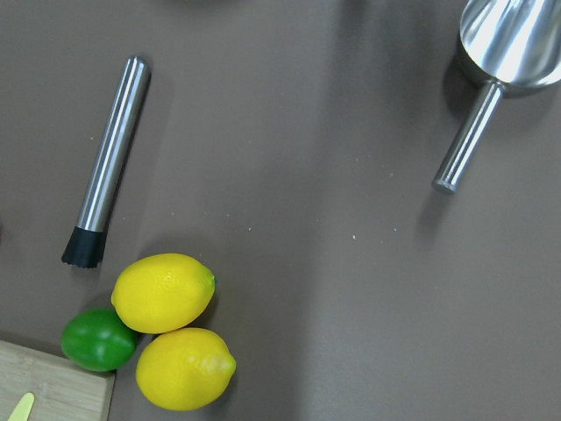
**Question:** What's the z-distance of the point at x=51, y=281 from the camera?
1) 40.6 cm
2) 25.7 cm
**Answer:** 1

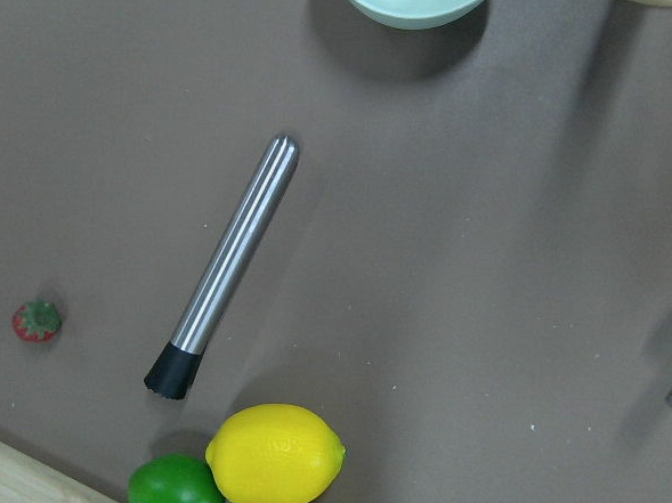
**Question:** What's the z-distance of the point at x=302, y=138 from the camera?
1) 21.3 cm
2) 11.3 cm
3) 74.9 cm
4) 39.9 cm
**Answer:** 4

